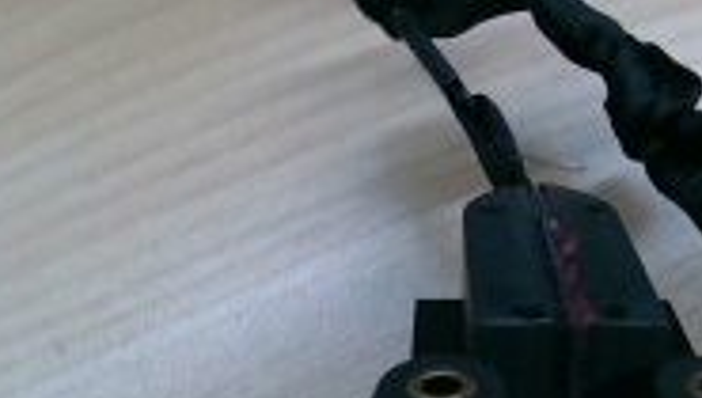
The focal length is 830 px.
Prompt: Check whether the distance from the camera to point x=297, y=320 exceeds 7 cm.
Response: Yes

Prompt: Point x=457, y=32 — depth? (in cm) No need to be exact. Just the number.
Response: 13

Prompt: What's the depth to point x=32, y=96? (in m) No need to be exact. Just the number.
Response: 0.16

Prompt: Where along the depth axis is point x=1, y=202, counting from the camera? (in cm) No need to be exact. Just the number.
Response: 15

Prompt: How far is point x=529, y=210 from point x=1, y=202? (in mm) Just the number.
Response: 94

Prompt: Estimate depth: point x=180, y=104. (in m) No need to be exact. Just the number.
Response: 0.16

